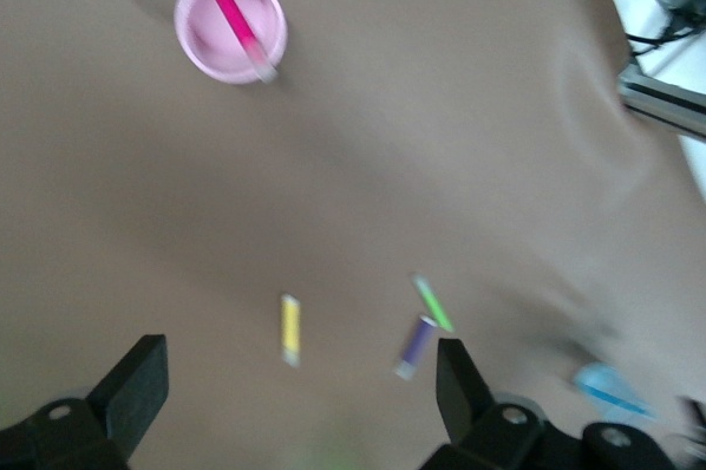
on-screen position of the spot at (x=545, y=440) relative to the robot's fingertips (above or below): Below.
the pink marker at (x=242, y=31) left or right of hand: Left.
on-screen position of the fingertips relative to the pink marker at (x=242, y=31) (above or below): Below.
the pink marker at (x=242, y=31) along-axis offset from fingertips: 267mm.
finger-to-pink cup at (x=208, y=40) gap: 398mm.
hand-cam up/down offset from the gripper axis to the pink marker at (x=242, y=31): Up by 186mm.
